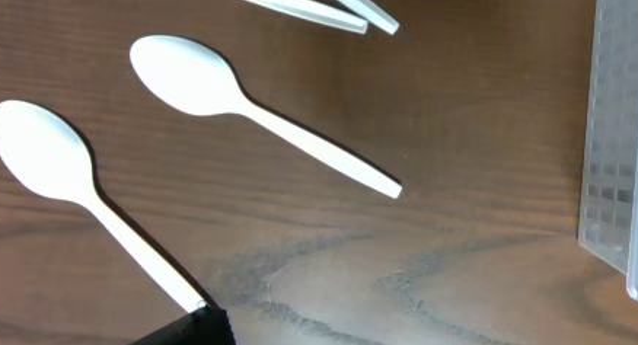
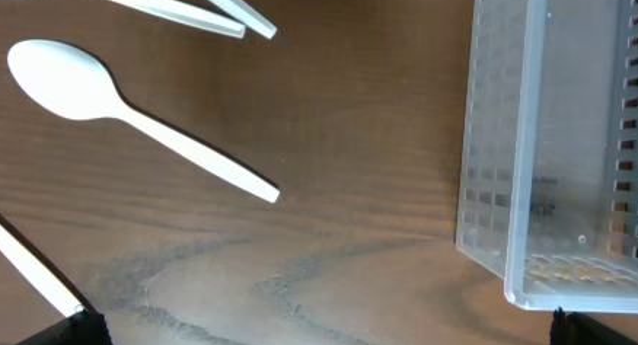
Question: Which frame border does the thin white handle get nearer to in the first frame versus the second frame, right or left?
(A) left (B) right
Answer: B

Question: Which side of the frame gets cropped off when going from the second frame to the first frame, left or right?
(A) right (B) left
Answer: A

